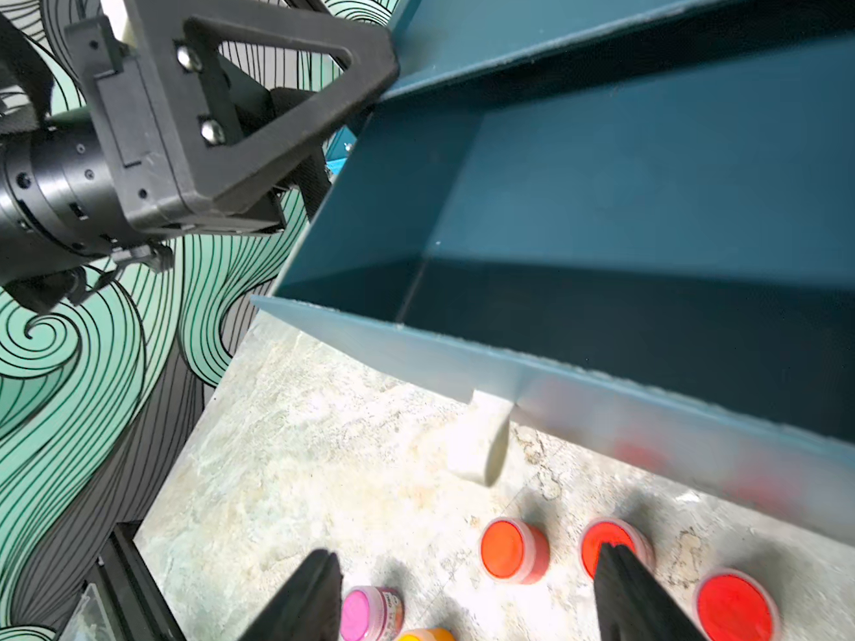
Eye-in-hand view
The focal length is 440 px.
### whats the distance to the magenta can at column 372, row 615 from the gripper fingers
24 centimeters

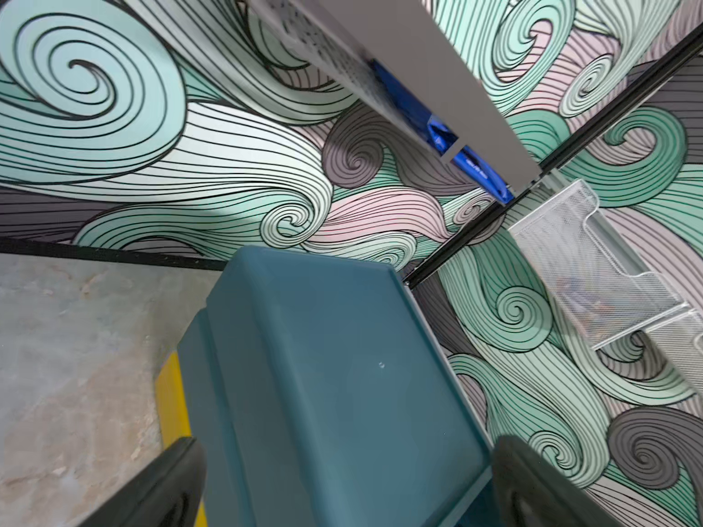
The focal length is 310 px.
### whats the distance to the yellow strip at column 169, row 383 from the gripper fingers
28 centimeters

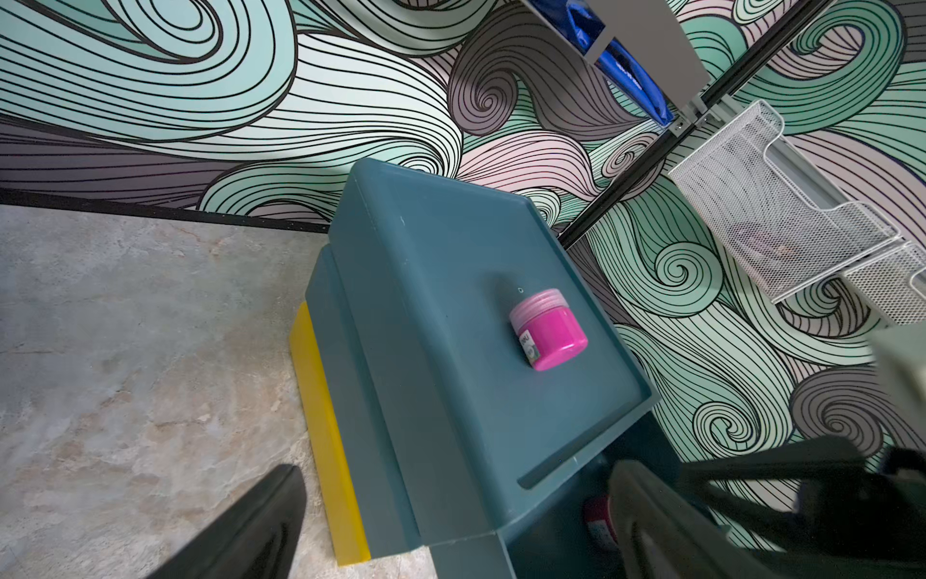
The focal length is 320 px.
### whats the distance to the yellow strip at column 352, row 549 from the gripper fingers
22 centimeters

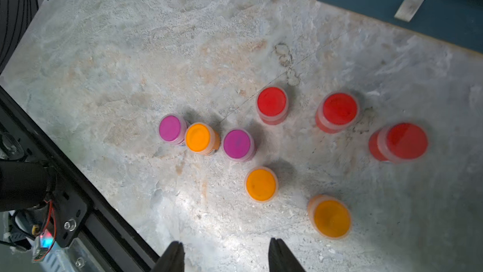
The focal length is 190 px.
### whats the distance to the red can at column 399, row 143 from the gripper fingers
17 centimeters

